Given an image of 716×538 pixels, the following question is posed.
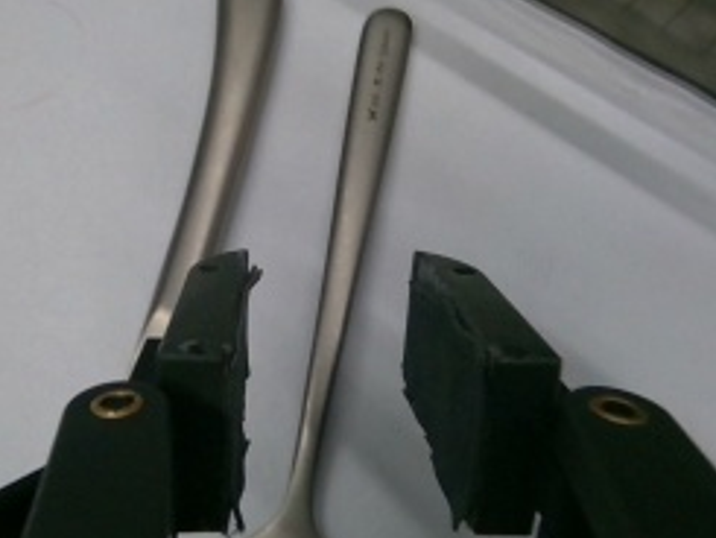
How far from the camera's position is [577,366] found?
5.50 inches

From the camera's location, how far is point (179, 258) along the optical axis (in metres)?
0.144

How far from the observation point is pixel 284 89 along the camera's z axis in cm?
16.4

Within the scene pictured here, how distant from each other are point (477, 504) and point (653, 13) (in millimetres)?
130

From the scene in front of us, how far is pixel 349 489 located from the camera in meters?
0.129

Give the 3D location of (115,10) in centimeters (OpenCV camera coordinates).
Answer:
(-7.0, -7.5, 17.3)

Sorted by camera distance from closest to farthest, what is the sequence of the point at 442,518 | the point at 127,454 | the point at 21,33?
the point at 127,454, the point at 442,518, the point at 21,33

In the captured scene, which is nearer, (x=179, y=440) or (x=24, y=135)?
(x=179, y=440)

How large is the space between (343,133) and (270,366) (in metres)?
0.062

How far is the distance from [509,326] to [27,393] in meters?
0.109

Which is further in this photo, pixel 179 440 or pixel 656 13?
pixel 656 13

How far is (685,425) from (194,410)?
0.348ft

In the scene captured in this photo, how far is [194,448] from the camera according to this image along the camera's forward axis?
0.072 m

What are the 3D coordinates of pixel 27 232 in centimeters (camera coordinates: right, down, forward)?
(-8.2, -0.9, 14.7)

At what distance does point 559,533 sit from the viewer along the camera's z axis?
6.9cm

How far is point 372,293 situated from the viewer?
0.473ft

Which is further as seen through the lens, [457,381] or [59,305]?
[59,305]

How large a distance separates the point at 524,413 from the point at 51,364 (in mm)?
108

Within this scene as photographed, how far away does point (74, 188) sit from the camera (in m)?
0.152

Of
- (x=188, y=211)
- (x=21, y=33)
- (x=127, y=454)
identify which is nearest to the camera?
(x=127, y=454)

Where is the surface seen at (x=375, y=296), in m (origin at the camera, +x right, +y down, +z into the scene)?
(0.003, 0.006, 0.144)

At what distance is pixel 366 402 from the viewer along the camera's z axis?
136mm

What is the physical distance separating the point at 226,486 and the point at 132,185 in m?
0.101
